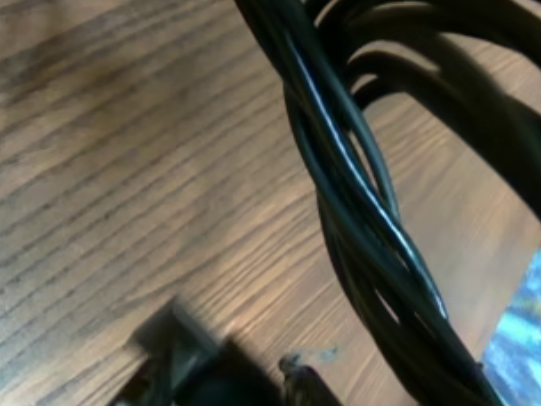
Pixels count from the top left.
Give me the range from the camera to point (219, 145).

Its depth is about 19.6 centimeters.

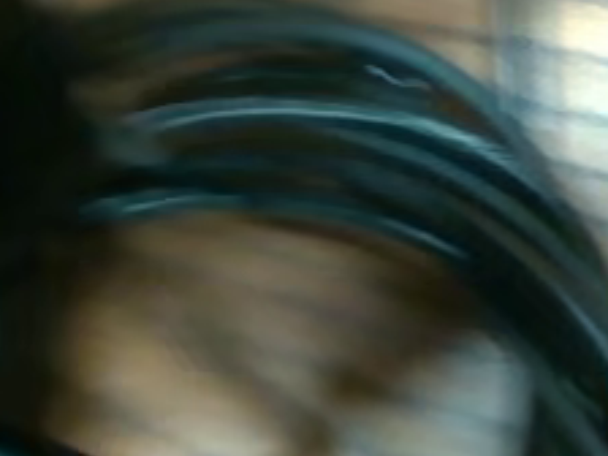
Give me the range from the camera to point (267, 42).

Its depth is about 12.9 centimeters.

